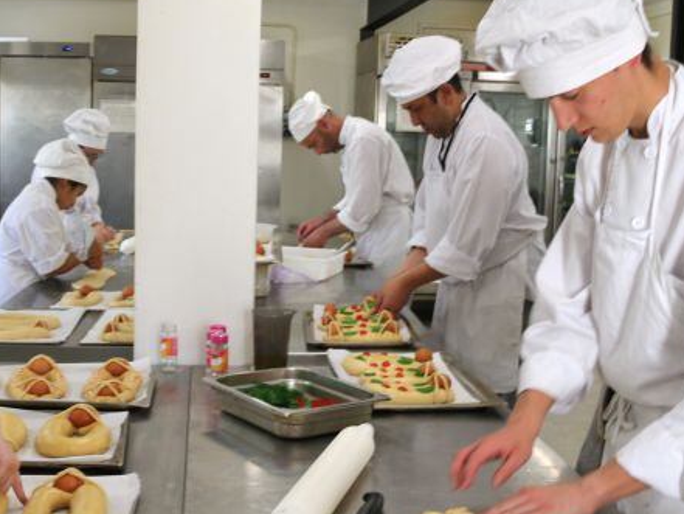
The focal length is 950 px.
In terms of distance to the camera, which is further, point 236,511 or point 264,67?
point 264,67

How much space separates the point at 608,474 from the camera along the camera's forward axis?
5.03 ft

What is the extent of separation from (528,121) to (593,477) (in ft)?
22.0

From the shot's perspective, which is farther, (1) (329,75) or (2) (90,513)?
(1) (329,75)

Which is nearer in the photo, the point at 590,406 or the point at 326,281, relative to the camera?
the point at 326,281

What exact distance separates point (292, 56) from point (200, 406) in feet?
12.3

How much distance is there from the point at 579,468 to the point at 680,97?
0.92 m

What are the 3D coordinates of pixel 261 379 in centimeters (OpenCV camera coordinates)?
(-19, 28, 219)

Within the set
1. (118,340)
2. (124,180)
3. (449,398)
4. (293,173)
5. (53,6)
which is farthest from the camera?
(53,6)

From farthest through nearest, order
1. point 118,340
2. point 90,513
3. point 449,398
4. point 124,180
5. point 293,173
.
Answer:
1. point 293,173
2. point 124,180
3. point 118,340
4. point 449,398
5. point 90,513

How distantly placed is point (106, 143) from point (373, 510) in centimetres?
253

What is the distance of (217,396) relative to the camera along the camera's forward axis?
2.19m

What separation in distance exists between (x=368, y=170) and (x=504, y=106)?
3.44 m

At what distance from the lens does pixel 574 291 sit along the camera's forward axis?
2008mm

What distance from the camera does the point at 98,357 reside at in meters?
2.70

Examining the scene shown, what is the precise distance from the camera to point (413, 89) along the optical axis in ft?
10.7

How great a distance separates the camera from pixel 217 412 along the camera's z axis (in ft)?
6.88

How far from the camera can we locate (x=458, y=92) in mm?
3363

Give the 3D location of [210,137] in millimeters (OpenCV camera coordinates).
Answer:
(-346, -313, 2478)

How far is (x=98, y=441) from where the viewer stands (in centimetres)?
176

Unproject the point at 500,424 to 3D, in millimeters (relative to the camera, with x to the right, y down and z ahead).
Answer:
(345, 369, 2126)

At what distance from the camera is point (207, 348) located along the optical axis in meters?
2.47

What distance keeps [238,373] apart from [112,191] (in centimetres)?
148
